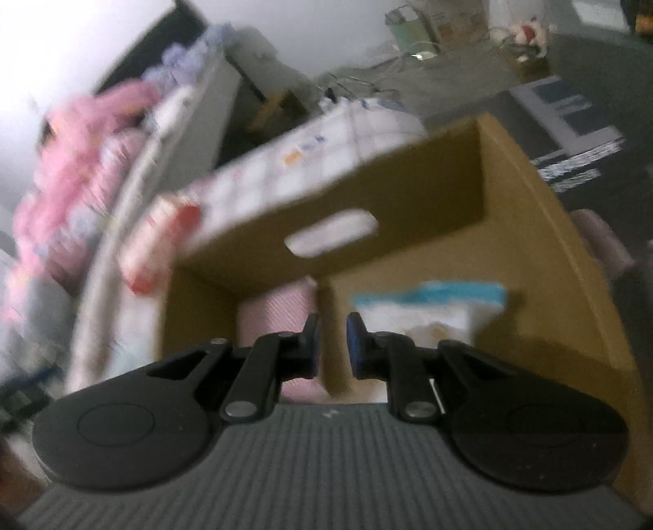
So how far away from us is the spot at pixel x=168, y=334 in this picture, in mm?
I'd estimate 223mm.

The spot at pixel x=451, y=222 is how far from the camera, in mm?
232mm, roughly.

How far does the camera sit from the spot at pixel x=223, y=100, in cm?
I'd say 126.6cm.

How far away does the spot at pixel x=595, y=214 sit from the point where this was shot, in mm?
Maybe 247mm.

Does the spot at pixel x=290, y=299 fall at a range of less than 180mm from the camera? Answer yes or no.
No.

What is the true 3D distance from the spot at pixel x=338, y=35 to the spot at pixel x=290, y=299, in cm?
About 166.3cm, straight-line.

